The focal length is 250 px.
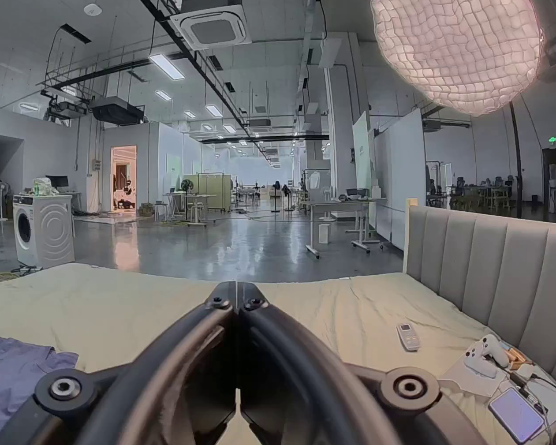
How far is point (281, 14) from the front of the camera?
467.5cm

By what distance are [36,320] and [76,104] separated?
26.433 ft

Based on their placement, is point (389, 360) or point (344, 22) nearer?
point (389, 360)

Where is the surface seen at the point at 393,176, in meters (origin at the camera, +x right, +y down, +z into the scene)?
(1.748, -0.621, 3.481)

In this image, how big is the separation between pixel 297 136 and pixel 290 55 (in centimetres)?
260.4

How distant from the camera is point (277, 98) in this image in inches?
304.30

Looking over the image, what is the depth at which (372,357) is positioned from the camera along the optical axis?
631mm

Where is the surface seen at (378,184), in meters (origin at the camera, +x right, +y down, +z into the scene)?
(1.767, -0.600, 4.155)

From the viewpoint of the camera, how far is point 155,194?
670.4cm

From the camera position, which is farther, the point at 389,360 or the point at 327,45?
the point at 327,45

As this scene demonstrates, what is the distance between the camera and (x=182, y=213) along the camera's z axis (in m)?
6.53

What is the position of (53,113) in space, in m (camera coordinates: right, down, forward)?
(-6.755, -3.066, 4.919)

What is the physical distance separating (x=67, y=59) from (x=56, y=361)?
8701 mm

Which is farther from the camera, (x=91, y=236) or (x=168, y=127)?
(x=168, y=127)

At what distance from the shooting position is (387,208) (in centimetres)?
379.5

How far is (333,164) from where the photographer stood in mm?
6313

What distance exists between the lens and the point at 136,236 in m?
4.47

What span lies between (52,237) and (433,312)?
3.29m

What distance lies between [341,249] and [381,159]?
1.68m

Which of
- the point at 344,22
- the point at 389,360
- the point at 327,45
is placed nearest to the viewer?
the point at 389,360

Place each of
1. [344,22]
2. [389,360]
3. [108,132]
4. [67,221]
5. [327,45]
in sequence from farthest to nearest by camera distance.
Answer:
[108,132] → [344,22] → [327,45] → [67,221] → [389,360]

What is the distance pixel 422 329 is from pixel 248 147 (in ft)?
24.55

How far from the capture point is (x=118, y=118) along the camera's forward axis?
6096mm
